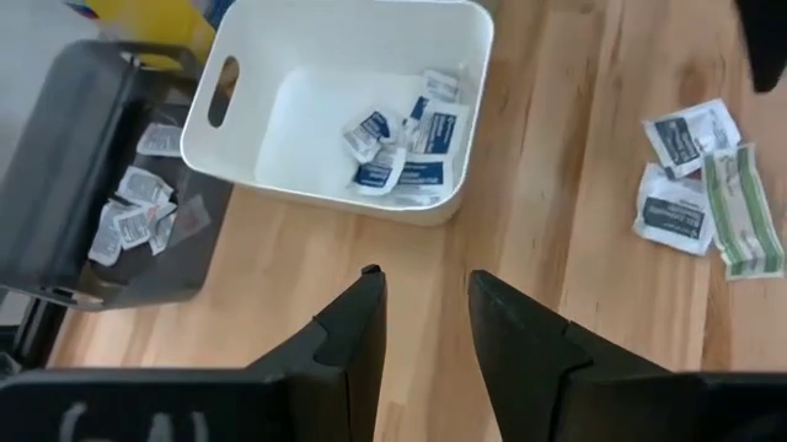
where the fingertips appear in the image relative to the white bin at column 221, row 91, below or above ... Below
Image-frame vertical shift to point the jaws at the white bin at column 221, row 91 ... Up
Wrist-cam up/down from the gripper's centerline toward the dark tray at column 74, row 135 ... Up
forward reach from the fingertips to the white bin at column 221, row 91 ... 21.5 cm
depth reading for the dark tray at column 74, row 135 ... 33.4 cm
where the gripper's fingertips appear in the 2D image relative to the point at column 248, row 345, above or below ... Above
